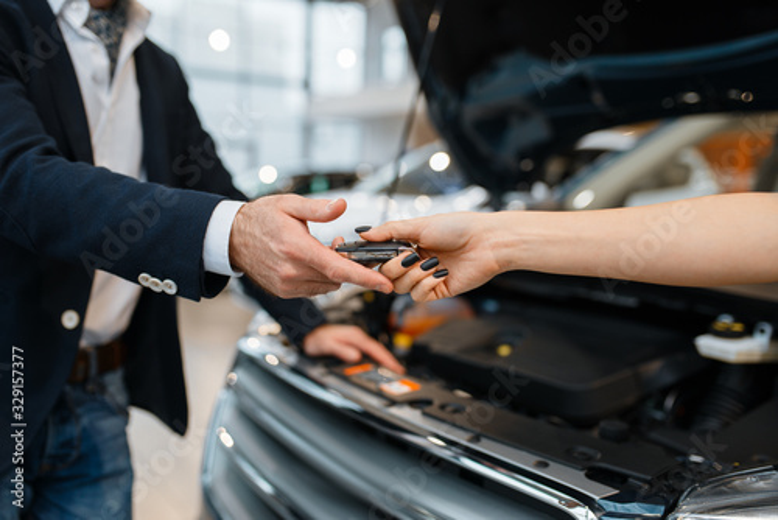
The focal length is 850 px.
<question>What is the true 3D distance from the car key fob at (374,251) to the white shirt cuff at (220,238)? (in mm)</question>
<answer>145mm</answer>
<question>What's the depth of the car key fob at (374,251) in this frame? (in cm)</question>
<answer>80.7cm</answer>
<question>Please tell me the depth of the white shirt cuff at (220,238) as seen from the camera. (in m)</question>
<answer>0.784m</answer>
